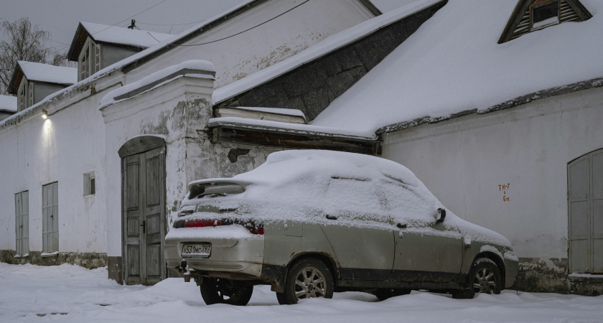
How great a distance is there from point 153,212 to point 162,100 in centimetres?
189

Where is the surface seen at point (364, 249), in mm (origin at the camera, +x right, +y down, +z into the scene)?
(694, 972, 7406)

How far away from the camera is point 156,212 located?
36.8 ft

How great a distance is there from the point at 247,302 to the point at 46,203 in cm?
1468

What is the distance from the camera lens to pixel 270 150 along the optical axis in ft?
38.6

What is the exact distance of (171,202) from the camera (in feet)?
35.4

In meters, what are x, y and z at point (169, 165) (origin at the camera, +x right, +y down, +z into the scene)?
(-2.15, 0.06, 10.95)

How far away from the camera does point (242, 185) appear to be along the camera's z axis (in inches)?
275

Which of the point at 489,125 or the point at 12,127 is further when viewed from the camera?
the point at 12,127

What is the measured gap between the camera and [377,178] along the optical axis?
8.01m

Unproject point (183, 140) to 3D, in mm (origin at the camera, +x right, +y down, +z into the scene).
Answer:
(-1871, -336, 10617)

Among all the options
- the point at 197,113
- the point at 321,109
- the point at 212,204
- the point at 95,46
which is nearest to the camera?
the point at 212,204

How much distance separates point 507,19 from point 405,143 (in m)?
3.46

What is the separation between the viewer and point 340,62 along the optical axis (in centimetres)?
1570

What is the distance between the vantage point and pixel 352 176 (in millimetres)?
7758

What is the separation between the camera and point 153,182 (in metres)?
11.4

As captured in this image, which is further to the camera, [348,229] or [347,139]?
[347,139]

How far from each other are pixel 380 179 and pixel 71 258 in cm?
1281

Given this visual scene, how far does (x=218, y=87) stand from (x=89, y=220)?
490 cm

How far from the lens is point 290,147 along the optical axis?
11883 millimetres

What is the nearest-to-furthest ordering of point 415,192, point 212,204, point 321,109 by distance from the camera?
1. point 212,204
2. point 415,192
3. point 321,109

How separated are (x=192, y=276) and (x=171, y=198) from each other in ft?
12.2

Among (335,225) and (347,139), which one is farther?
(347,139)
